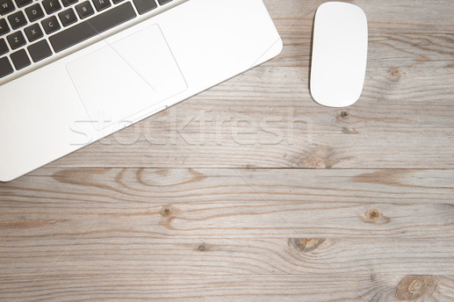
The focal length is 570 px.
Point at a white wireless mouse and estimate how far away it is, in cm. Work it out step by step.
Position in the image: (339, 54)
Edge pixels: (335, 106), (342, 2)
Size in pixels = sqrt((342 - 335)^2 + (106 - 2)^2) = 104 px
Actual size ≈ 11.5 cm
Depth = focal length * actual size / size in pixels = 570 * 11.5 / 104 = 63.0 cm
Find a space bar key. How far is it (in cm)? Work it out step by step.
Position in the image: (92, 27)
Edge pixels: (52, 45), (133, 9)
Size in pixels = sqrt((133 - 52)^2 + (45 - 9)^2) = 89 px
Actual size ≈ 9.1 cm
Depth = focal length * actual size / size in pixels = 570 * 9.1 / 89 = 58.3 cm
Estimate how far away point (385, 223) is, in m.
0.628
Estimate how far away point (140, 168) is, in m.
0.626
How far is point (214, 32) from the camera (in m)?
0.603
